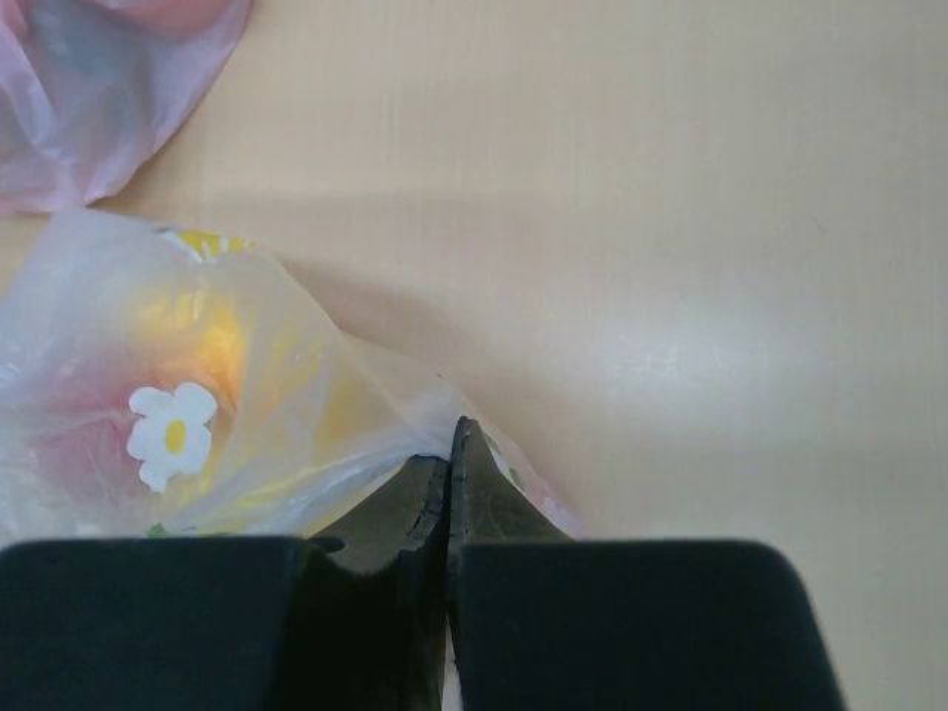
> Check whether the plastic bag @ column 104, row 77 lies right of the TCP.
no
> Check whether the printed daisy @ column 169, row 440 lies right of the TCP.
no
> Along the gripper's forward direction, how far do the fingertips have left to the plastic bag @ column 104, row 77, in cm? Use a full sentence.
The approach-axis offset between the TCP and the plastic bag @ column 104, row 77 is 23.0 cm.
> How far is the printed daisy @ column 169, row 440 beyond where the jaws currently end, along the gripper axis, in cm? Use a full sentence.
Along the tool axis, the printed daisy @ column 169, row 440 sits beyond the tool tip by 6.3 cm.
